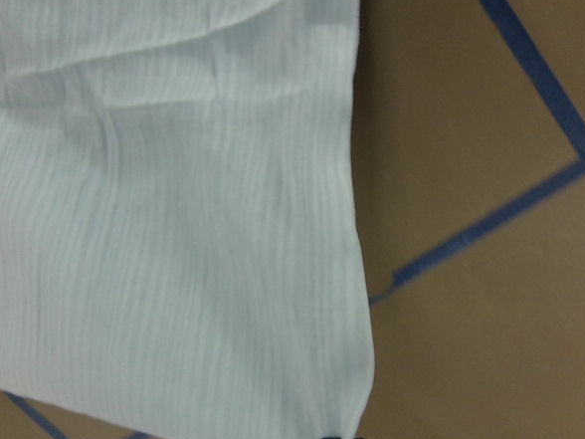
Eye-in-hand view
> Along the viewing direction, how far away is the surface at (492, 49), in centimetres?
Approximately 21.7 centimetres.
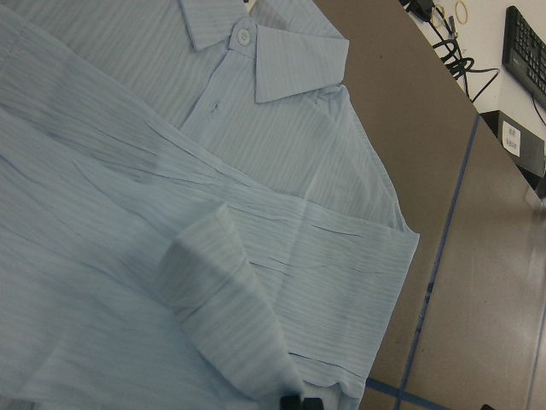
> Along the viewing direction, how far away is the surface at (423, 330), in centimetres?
Approximately 49.5 centimetres.
